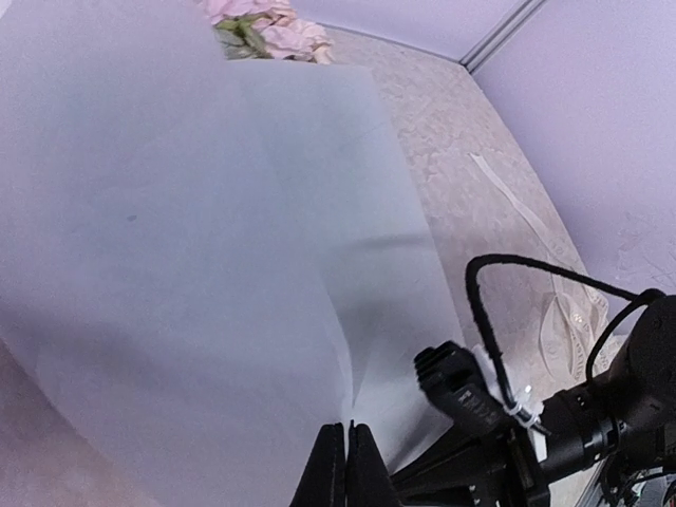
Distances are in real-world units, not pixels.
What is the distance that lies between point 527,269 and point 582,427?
0.293m

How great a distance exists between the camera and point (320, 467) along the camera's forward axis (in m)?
0.071

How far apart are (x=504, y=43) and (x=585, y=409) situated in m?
0.745

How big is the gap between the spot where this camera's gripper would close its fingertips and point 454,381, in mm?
88

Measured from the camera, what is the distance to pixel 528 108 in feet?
2.142

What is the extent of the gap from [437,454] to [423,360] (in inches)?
3.11

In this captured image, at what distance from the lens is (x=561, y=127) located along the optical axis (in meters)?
0.605

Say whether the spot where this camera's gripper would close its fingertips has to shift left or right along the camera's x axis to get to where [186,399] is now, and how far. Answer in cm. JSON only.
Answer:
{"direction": "left", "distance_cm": 8.6}

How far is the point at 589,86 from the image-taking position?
53.7 centimetres

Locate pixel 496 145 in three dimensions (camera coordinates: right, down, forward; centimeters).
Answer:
(26.0, -17.9, 55.9)

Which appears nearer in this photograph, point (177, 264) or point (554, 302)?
point (177, 264)

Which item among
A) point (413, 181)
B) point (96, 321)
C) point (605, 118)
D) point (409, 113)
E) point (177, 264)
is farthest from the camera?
point (605, 118)

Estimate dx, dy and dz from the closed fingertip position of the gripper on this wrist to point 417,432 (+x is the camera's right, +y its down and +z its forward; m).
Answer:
(0.056, 0.079, 0.152)

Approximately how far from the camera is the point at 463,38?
2.067 ft

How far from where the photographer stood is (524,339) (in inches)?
14.74

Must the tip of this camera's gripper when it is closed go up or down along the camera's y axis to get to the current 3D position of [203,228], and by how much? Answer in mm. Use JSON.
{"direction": "up", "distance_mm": 67}

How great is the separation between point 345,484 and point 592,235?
2.360 ft

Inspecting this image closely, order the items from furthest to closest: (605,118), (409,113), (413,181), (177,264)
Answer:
(605,118) > (409,113) > (413,181) > (177,264)

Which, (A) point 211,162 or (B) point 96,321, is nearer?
(B) point 96,321

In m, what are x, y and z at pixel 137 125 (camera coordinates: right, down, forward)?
(-0.130, -0.084, 0.208)

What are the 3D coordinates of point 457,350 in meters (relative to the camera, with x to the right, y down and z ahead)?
(0.058, 0.047, 0.172)

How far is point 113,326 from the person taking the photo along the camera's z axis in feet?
0.590

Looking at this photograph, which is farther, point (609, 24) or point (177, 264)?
point (609, 24)

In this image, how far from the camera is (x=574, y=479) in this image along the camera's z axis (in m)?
0.326

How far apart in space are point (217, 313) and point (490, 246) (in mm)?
324

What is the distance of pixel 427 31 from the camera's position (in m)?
0.580

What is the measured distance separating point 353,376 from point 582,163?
0.621 meters
